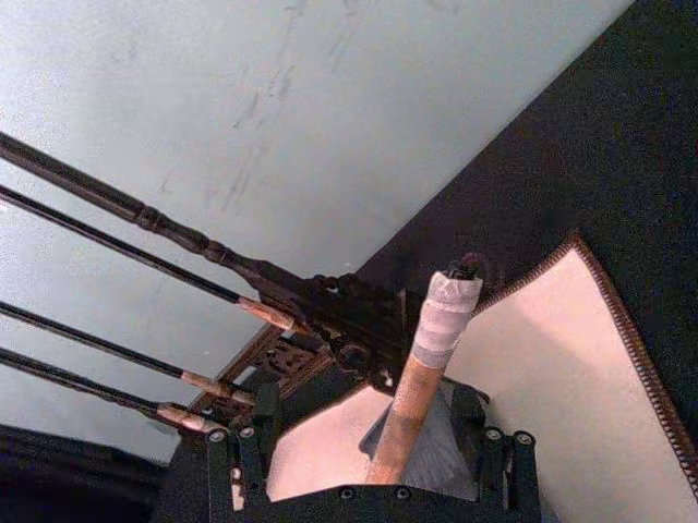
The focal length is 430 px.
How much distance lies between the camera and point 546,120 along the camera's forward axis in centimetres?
30.4

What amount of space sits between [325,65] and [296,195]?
0.130 metres

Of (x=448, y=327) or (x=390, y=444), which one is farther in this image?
(x=390, y=444)

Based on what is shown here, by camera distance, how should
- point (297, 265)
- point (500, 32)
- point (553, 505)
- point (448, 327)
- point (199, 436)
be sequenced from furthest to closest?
point (297, 265)
point (199, 436)
point (500, 32)
point (553, 505)
point (448, 327)

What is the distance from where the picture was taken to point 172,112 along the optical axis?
367mm

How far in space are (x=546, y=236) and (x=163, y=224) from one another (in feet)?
0.733

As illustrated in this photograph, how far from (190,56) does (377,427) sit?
0.992ft

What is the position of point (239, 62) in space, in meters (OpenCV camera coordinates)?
(-0.083, -0.156, 0.333)

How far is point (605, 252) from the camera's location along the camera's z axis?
0.714ft

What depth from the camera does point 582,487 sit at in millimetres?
175

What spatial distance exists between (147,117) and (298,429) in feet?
1.064

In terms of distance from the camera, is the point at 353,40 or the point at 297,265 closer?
the point at 353,40

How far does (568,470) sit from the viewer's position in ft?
0.601

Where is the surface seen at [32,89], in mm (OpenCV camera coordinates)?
(-266, -146, 360)

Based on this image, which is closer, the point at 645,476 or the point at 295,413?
the point at 645,476

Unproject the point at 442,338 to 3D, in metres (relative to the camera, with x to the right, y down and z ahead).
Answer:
(0.030, 0.024, 0.136)

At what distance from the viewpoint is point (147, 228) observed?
0.775ft

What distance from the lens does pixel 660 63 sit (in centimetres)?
23.9

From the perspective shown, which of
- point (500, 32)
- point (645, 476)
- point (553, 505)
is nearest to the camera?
point (645, 476)

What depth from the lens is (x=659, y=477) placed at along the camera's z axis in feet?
0.509

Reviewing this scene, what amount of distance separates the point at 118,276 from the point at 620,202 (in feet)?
1.735

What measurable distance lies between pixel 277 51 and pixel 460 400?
0.287 metres

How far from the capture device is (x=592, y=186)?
9.57 inches
